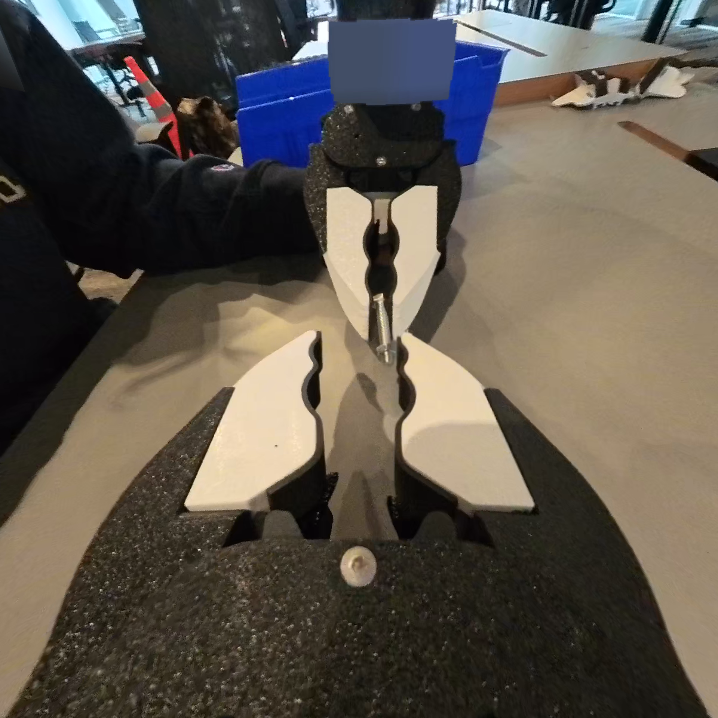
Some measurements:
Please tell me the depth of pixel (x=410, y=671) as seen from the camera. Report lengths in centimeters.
That's 3.8 centimeters.
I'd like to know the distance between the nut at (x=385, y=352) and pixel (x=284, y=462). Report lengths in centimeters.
Straight line: 8.9 centimeters.
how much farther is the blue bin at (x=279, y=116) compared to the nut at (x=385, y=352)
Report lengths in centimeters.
It's 15.0 centimeters deeper.
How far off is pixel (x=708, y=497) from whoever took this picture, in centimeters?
That's 13.4 centimeters.
